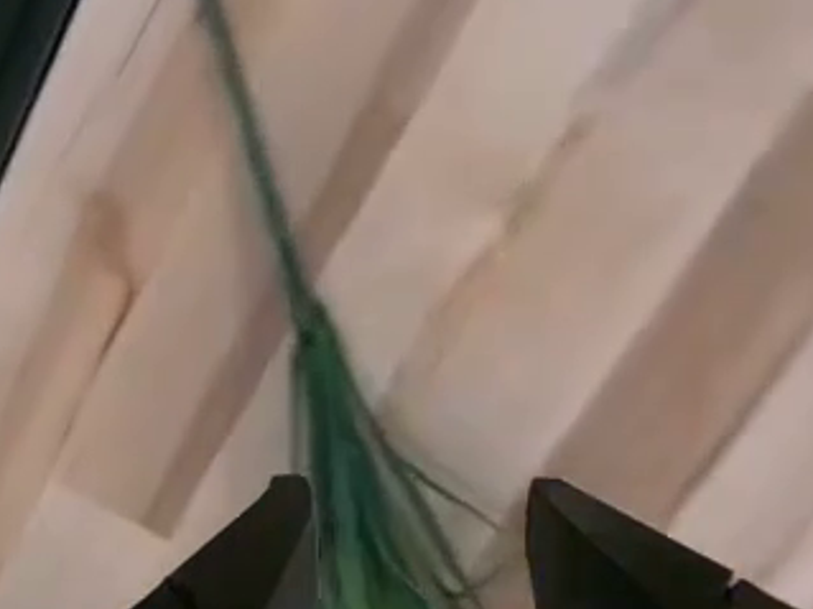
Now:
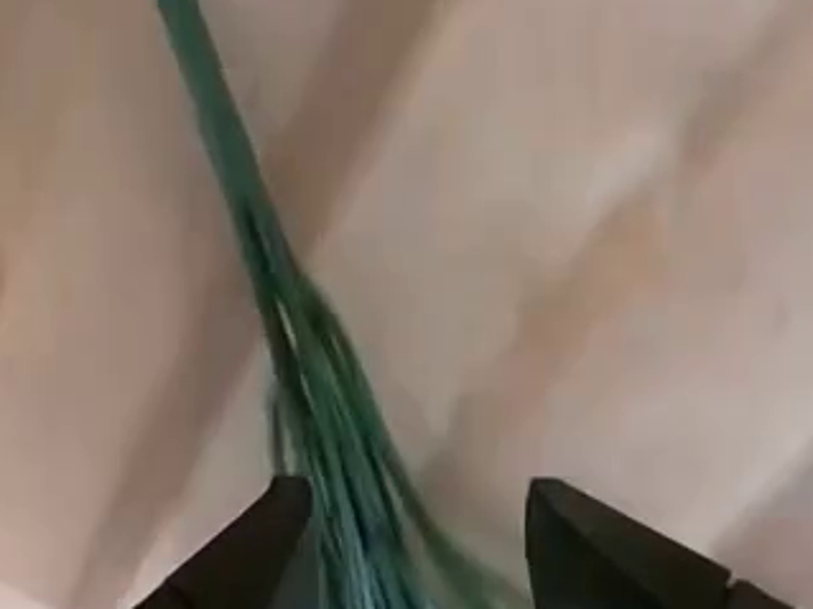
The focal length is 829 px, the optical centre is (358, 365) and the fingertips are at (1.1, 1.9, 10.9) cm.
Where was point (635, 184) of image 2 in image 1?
[482, 249]
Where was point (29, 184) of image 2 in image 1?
[162, 237]
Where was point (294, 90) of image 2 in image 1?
[312, 191]
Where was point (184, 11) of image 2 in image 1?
[257, 148]
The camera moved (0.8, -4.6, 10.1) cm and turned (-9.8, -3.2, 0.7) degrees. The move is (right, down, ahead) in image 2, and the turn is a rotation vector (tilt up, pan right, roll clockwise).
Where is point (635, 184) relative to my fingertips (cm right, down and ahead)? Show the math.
Match in image 1: (482, 249)
Lens distortion: small
Corrected for the turn = (482, 249) rotated by (9.8, 3.2, -0.7) degrees = (534, 95)
Disparity in x = 534 - 635 = -101 px
Pixels from centre = 534 - 358 = 176 px
Depth = (focal length · move right - pixels from centre · move ahead) / disparity = (829 · 0.8 - 176 · 10.1) / (-101) = (663.2 - 1777.6) / (-101) = -1114.4 / (-101) = 11.0 cm
Right of the camera = (x - centre x) · depth / focal length = (635 - 358) · 11.0 / 829 = 3.7 cm
Down from the camera = (y - centre y) · depth / focal length = (184 - 365) · 11.0 / 829 = -2.4 cm
From the fingertips = (right, down, depth) - fingertips = (3.7, -2.4, 11.0) - (1.1, 1.9, 10.9) = (2.6, -4.3, 0.1) cm
Between the fingers? no
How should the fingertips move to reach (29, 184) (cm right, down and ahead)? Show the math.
Match in image 1: (162, 237)
Lens distortion: small
Corrected for the turn = (162, 237) rotated by (9.8, 3.2, -0.7) degrees = (201, 91)
Disparity in x = 201 - 29 = 172 px
Pixels from centre = 201 - 358 = -157 px
Depth = (focal length · move right - pixels from centre · move ahead) / disparity = (829 · 0.8 - (-157) · 10.1) / 172 = (663.2 - (-1585.7)) / 172 = 2248.9 / 172 = 13.1 cm
Right of the camera = (x - centre x) · depth / focal length = (29 - 358) · 13.1 / 829 = -5.2 cm
Down from the camera = (y - centre y) · depth / focal length = (184 - 365) · 13.1 / 829 = -2.9 cm
From the fingertips = (right, down, depth) - fingertips = (-5.2, -2.9, 13.1) - (1.1, 1.9, 10.9) = (-6.3, -4.8, 2.2) cm
Between the fingers? no
